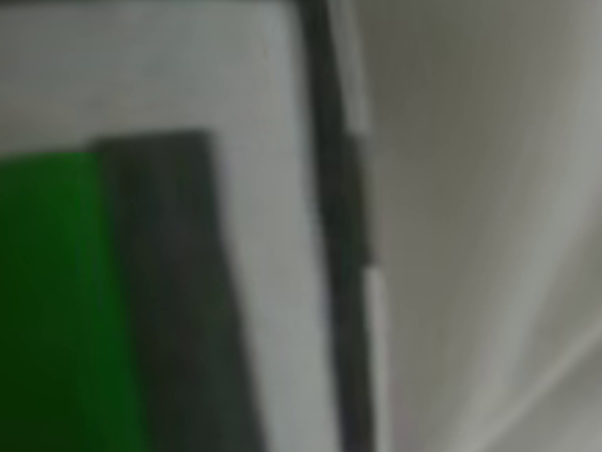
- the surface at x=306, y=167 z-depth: 0.11 m.
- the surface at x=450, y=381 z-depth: 0.15 m.
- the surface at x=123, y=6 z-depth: 0.09 m.
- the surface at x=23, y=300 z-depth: 0.09 m.
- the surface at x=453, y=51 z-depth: 0.13 m.
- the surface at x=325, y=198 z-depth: 0.12 m.
